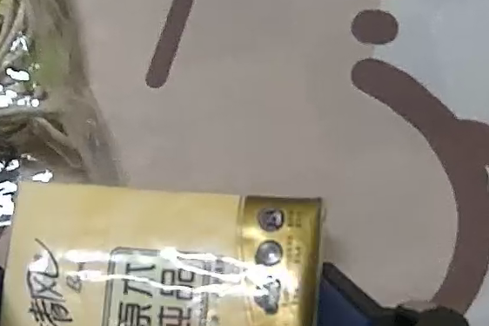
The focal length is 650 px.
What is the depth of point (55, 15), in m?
0.189
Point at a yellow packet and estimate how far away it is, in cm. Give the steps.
Location: (156, 303)
Edge pixels: (2, 294), (314, 314)
Apparent size = √((314 - 2)² + (314 - 294)²) = 313 px
Physical size ≈ 6.7 cm
Distance from the camera = focal length · physical size / apparent size = 650 · 6.7 / 313 = 13.9 cm
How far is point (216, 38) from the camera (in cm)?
19.9
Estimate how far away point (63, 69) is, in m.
0.184
